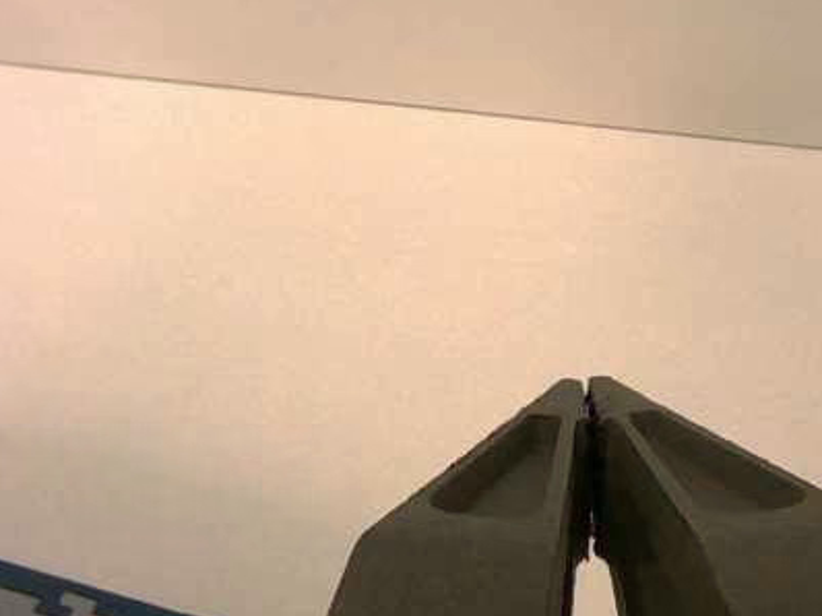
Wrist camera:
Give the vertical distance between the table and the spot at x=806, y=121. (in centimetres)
It's 2.4 cm up.
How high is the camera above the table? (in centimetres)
It's 45.4 cm up.
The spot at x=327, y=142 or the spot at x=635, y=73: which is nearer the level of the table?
It's the spot at x=327, y=142.
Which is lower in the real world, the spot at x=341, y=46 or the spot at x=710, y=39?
It's the spot at x=341, y=46.
